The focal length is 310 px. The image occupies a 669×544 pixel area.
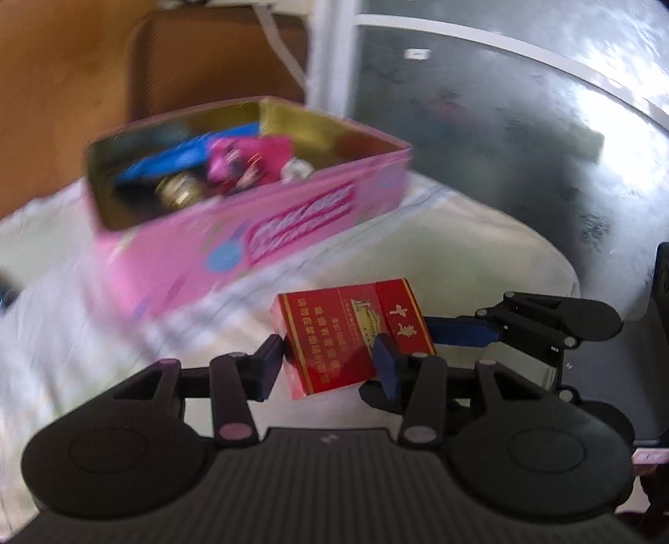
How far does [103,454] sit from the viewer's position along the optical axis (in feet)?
0.145

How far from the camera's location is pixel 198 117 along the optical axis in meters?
0.402

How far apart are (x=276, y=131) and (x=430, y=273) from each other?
35.5 centimetres

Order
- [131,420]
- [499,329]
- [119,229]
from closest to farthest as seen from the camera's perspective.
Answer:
[131,420], [499,329], [119,229]

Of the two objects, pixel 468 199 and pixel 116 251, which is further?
pixel 468 199

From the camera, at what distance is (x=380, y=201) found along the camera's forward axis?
0.297 metres

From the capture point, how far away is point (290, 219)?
0.735 ft

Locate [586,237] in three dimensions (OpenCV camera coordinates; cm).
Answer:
(40.5, -4.9, 35.7)

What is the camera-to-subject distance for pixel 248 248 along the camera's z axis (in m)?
0.210

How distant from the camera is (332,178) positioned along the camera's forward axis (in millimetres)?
231

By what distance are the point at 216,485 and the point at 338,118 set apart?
0.395m

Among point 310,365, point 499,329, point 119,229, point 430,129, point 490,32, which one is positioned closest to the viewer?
point 310,365

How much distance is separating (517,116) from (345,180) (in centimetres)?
33.7

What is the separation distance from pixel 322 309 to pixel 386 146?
0.242 metres

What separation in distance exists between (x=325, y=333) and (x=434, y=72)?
1.583 ft

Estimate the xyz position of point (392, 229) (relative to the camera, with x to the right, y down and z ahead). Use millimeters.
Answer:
(62, -37, 288)

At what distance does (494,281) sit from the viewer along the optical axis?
0.243m

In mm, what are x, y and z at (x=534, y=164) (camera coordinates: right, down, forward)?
(319, -161, 380)

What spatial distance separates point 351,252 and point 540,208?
361mm

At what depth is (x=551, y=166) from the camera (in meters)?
0.361

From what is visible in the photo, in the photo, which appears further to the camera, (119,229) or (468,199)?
(468,199)

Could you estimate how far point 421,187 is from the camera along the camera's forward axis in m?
0.364
